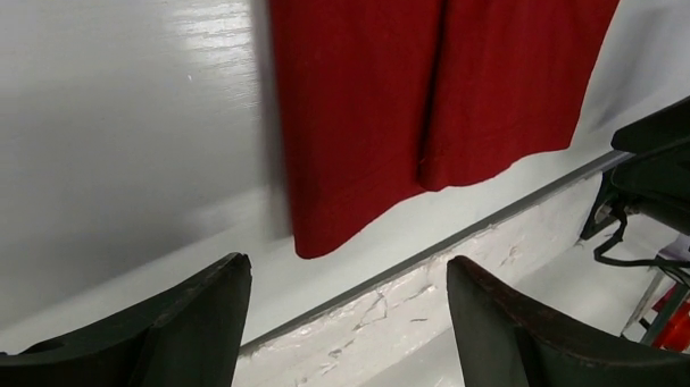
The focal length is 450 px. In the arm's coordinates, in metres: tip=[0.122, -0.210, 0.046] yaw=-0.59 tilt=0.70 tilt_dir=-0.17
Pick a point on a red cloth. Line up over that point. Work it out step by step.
Red cloth: pixel (435, 52)
Spot straight below the gripper: (299, 214)
Offset right in the picture ≈ 0.070 m
Offset up in the picture ≈ 0.048 m
Picture right, in the arm's axes = (cos(yaw), sin(yaw)) = (cos(-0.59), sin(-0.59)) = (0.831, -0.556)
Picture up, in the arm's axes = (-sin(yaw), cos(yaw)) = (0.556, 0.831)
Move = offset right · picture right + offset up · picture up = 0.070 · (0.831, -0.556) + 0.048 · (0.556, 0.831) = (0.085, 0.001) m
Target = tip + move = (0.122, -0.210) + (0.085, 0.001) = (0.207, -0.209) m
Distance to move = √(0.085² + 0.001²) = 0.085 m
Lined up already (within 0.02 m)? 0.085 ≥ 0.02, so no
